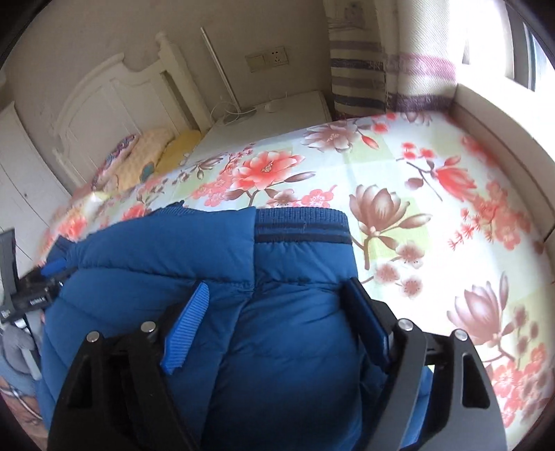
> Is it more than 500 mm from the camera to the spot at (143, 77)? Return a boolean.
True
> What distance is the spot at (277, 261) from the camera at (mm)?
123
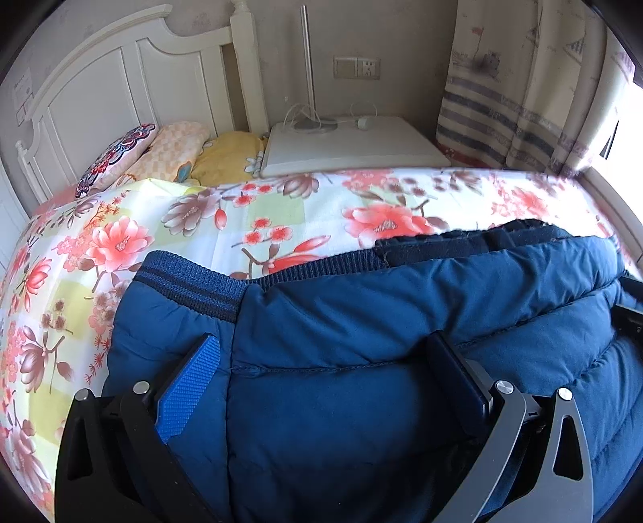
> Is it more than 400 mm from the camera to the spot at (462, 156)? Return a boolean.
True
> What distance is the spot at (340, 80) from the camera at (mm)?
722
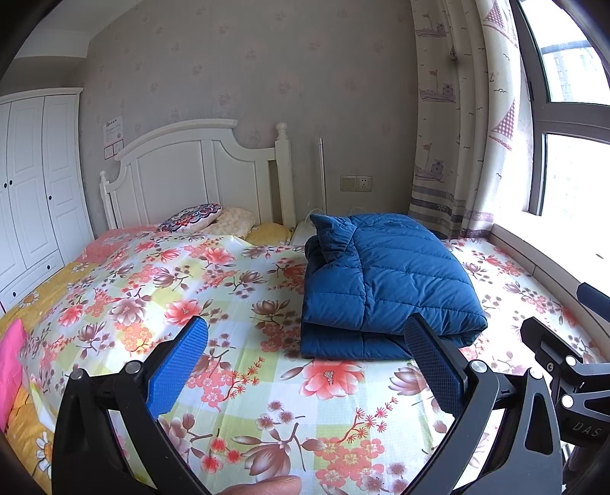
> Is it more than 710 mm from the camera to the spot at (347, 152)? Return a boolean.
True
> What distance is the spot at (113, 209) from the camera at (mm)?
1396
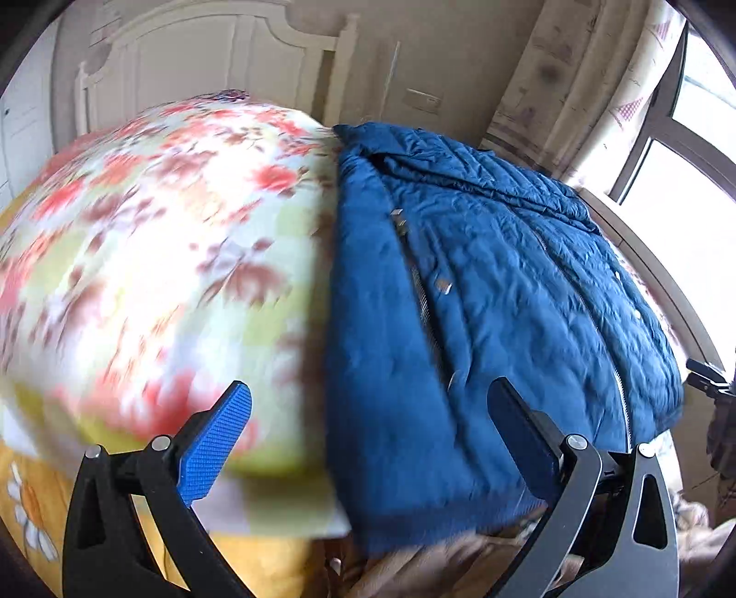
> Is it more than 70 mm from the camera to the spot at (352, 332)? Return a boolean.
True
> What distance is the spot at (159, 270) from the camera at (mm)?
165
